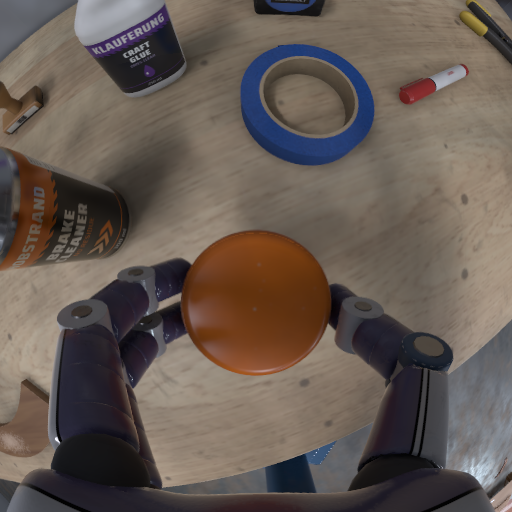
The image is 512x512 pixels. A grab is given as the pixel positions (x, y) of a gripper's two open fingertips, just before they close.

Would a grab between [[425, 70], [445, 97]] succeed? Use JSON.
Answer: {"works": true}

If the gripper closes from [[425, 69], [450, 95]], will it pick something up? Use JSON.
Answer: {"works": true}

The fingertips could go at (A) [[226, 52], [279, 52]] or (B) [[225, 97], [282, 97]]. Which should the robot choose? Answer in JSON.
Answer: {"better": "B", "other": "finger_hits_object"}

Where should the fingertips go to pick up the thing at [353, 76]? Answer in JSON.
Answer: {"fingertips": [[234, 79], [279, 94]]}

